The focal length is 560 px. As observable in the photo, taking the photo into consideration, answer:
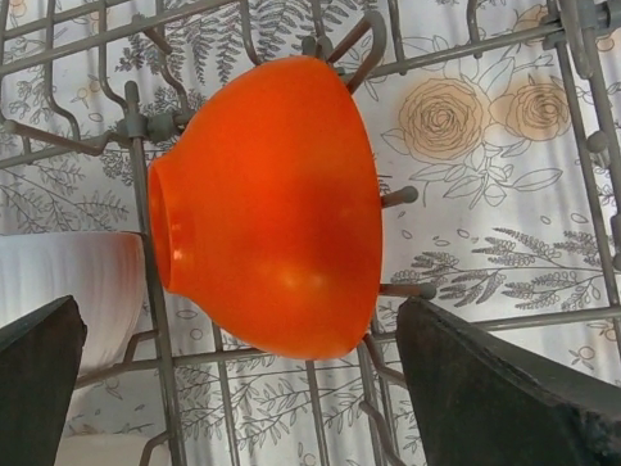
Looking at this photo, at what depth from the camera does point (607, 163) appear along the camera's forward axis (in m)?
0.247

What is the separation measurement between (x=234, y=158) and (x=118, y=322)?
0.257 feet

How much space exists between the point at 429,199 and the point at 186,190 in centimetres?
13.3

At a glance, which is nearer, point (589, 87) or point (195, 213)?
point (195, 213)

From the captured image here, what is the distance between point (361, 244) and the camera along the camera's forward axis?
0.163 metres

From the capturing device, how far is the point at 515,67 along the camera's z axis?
0.864 ft

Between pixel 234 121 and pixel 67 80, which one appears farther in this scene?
pixel 67 80

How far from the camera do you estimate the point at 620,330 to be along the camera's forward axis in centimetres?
25.0

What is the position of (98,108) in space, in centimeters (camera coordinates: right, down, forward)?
(-11.8, -6.9, 29.7)

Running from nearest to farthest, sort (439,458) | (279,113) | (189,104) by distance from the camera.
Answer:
(439,458) < (279,113) < (189,104)

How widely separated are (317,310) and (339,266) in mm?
15

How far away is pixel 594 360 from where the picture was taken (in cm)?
25.1

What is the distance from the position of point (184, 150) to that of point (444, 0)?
162mm

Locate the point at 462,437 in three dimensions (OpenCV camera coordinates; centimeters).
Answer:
(2.9, 3.9, 10.9)

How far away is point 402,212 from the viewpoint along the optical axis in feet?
0.877

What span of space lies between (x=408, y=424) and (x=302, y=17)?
203mm

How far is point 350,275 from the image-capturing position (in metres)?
0.164

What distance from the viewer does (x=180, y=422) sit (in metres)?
0.277

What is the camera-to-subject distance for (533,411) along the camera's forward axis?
0.084 metres

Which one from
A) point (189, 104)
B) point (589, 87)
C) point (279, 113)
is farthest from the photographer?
point (189, 104)

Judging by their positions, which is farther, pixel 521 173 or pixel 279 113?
pixel 521 173

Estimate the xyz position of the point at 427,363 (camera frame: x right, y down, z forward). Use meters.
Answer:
(0.026, 0.030, 0.128)
